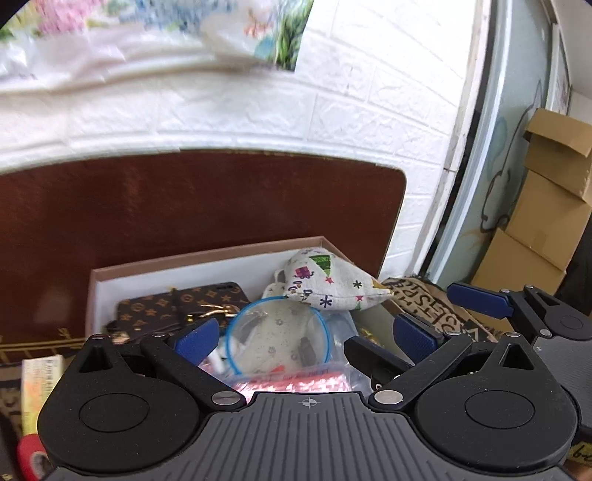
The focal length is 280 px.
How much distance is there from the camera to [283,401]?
6.0 cm

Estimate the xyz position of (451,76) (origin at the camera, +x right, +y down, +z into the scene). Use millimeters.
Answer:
(311, -377, 448)

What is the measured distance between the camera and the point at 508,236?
89.0cm

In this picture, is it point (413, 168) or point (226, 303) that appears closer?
point (226, 303)

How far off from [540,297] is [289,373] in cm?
20.4

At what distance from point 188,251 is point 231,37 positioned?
0.233m

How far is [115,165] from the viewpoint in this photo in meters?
0.210

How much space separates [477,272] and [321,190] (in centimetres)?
97.5

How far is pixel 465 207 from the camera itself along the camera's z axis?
2.197 feet

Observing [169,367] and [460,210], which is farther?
[460,210]

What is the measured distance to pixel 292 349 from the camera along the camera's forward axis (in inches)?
9.99

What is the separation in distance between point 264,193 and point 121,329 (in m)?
0.217

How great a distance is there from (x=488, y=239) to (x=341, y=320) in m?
1.091

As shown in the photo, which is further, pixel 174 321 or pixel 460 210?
pixel 460 210

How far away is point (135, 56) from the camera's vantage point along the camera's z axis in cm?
17.0

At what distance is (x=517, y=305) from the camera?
0.144 metres

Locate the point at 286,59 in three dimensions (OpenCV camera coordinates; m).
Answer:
(-0.021, -0.194, 0.230)

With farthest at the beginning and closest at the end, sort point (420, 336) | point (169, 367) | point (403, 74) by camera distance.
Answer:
point (403, 74)
point (420, 336)
point (169, 367)

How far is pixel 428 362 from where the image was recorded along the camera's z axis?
0.236ft

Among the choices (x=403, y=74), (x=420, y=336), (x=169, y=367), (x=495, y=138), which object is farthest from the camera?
(x=495, y=138)

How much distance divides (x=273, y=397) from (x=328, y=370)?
164mm

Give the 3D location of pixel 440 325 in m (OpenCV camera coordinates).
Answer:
(0.242, 0.135, 0.450)

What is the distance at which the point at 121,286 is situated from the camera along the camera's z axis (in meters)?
0.249
